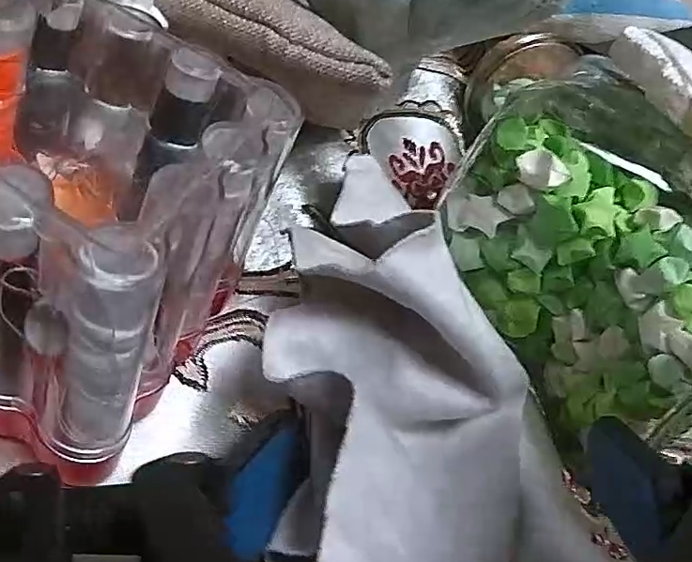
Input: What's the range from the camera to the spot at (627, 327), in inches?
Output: 7.0 inches.
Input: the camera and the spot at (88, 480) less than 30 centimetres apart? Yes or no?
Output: Yes.
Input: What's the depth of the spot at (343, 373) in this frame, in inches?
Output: 5.5 inches.
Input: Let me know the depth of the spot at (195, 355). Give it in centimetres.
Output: 16.4 centimetres.
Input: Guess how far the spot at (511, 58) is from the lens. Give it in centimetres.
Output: 25.2 centimetres.
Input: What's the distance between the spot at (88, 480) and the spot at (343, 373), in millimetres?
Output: 58 millimetres.
